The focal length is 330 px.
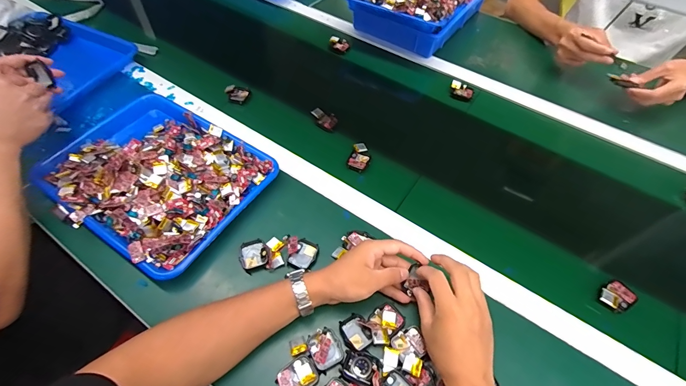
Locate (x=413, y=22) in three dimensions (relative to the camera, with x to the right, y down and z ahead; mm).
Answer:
(151, -365, 716)

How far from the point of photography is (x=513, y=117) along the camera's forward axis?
71.1 cm

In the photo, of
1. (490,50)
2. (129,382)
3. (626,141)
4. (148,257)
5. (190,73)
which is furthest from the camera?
(190,73)

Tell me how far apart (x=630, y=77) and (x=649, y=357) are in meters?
0.53

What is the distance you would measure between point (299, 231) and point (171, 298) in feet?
0.65

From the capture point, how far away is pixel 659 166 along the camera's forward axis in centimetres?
60.9

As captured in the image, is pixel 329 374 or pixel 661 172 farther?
pixel 661 172

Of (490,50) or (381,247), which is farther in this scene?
(490,50)

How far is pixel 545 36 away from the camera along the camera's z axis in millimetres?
798

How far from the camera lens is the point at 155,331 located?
0.37 m

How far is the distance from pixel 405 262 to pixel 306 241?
0.15m

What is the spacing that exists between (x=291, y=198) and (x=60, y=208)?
335 millimetres

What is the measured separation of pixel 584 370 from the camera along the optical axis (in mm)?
440

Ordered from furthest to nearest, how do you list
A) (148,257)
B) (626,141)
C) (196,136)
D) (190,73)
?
(190,73) → (626,141) → (196,136) → (148,257)

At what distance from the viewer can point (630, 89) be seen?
2.124 feet

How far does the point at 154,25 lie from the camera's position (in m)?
1.37

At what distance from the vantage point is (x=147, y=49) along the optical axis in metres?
0.74

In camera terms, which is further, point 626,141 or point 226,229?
point 626,141

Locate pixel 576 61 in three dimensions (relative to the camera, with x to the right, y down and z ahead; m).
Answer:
(0.501, -0.282, 0.717)

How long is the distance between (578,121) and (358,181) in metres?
0.49

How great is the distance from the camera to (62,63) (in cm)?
69.9

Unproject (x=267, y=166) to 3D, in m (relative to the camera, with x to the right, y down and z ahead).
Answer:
(-0.125, -0.043, 0.550)

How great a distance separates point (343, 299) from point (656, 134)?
0.85 m
